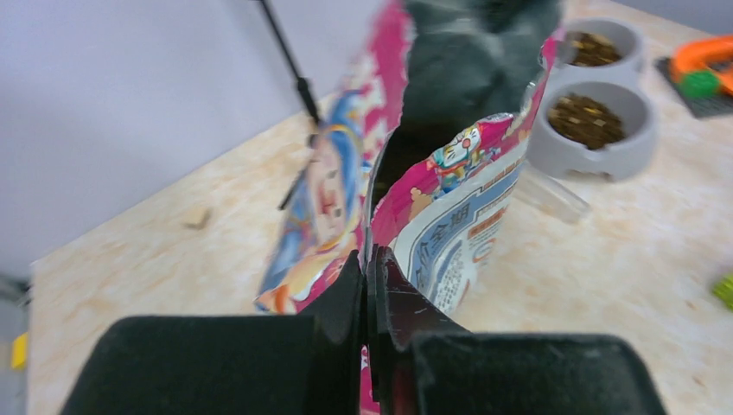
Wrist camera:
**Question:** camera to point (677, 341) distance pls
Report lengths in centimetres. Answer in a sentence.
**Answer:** The range from the camera to point (677, 341) is 36 centimetres.

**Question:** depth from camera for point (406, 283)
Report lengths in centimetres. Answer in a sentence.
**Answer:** From where the picture was taken, point (406, 283) is about 10 centimetres away.

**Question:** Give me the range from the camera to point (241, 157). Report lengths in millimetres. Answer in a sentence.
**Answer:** Seen from the camera, point (241, 157) lies at a depth of 655 millimetres.

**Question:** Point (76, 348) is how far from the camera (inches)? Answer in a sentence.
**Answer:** Relative to the camera, point (76, 348) sits at a depth of 20 inches.

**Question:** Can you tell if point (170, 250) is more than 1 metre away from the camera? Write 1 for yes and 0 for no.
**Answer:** 0

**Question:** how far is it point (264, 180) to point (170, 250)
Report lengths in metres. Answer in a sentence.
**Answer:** A string stretched from point (264, 180) to point (170, 250) would measure 0.18 metres.

